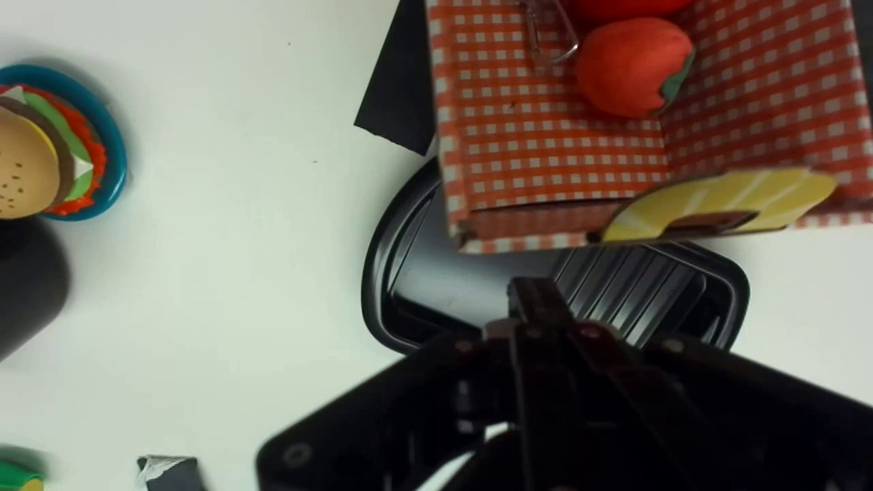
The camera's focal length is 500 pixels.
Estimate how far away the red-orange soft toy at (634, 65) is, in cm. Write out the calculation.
Actual span ≈ 5.7 cm
Opposite edges: (581, 48), (681, 81)
Span in pixels = √((681 - 581)² + (81 - 48)²) = 105 px
Depth = focal length × actual span / span in pixels = 500 × 5.7 / 105 = 27.1 cm
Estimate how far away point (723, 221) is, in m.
0.216
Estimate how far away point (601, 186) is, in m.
0.313
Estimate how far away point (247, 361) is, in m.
0.398
